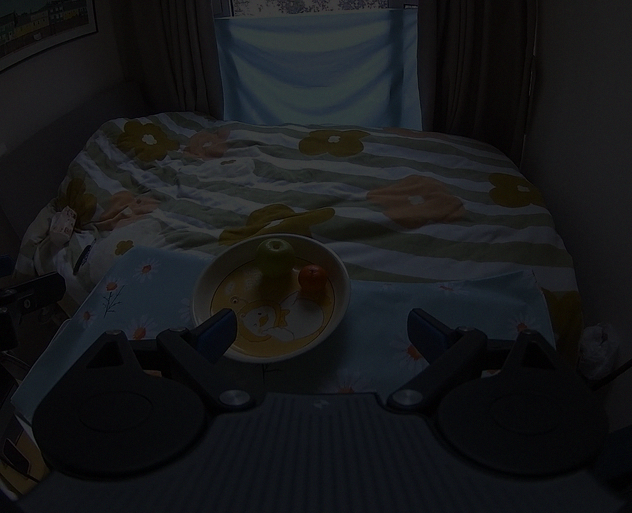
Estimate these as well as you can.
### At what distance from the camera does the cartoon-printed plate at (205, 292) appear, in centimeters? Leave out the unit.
36.8

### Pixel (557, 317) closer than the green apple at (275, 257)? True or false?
False.

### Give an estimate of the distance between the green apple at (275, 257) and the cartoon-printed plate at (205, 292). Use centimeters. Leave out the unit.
10.6

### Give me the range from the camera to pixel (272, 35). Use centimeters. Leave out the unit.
127.4

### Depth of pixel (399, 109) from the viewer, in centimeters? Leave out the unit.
143.4

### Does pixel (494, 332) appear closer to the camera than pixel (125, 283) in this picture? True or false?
True.

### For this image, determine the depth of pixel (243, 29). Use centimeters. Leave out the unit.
126.0

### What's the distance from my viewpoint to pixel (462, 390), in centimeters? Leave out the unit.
5.5

